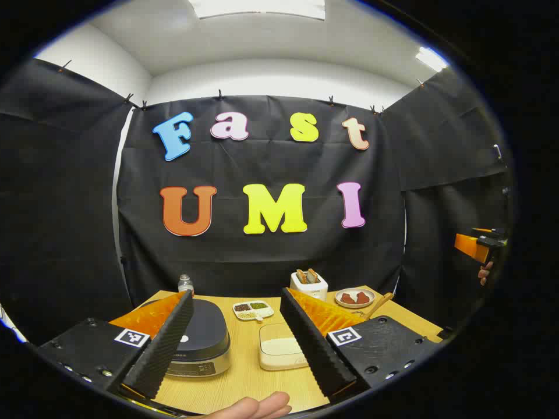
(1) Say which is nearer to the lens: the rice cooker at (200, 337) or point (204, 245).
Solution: the rice cooker at (200, 337)
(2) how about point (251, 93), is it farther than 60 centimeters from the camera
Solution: yes
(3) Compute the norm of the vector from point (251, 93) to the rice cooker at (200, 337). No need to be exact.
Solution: 135 centimeters
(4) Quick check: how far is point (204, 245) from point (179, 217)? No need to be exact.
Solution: 21 centimeters
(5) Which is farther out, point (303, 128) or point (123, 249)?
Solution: point (303, 128)
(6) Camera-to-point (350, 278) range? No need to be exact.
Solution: 93 centimeters
